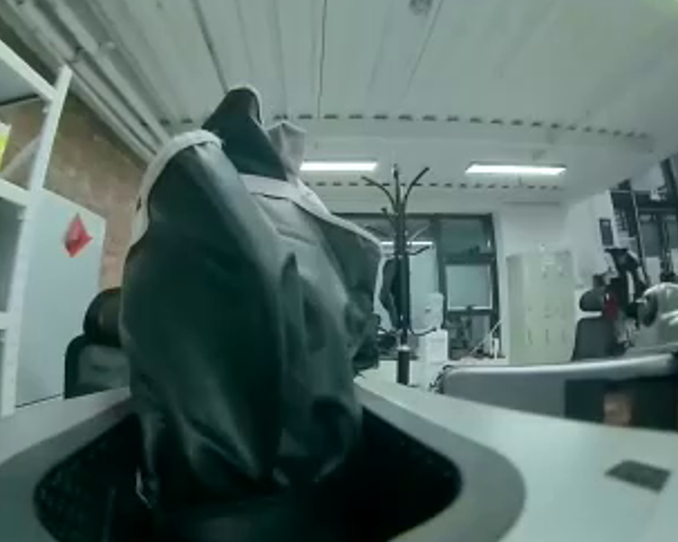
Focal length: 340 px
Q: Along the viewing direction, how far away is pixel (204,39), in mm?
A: 1818 millimetres
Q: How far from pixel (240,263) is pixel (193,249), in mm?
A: 13 millimetres
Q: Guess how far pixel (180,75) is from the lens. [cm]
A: 214 centimetres
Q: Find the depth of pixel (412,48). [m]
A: 2.13 metres
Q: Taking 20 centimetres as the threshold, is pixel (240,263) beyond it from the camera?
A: no
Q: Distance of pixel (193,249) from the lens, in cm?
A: 8 centimetres
